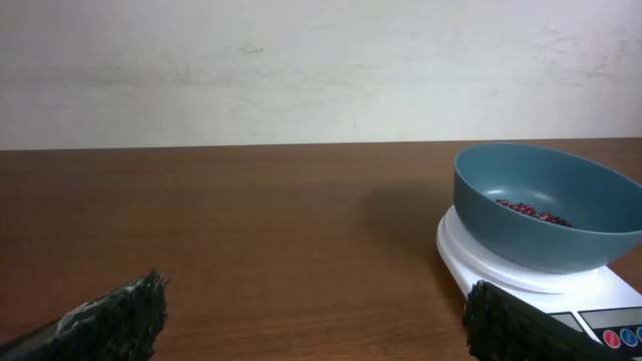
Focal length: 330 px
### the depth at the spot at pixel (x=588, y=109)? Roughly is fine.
Looks like 657 millimeters.

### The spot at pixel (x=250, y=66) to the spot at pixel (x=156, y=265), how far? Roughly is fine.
The distance is about 358 millimeters.

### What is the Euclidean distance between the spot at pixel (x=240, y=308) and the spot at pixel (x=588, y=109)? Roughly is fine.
About 762 millimeters apart.

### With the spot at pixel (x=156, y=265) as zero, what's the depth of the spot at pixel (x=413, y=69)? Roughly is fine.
About 241 millimeters.

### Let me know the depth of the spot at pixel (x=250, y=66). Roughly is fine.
Approximately 554 millimeters.

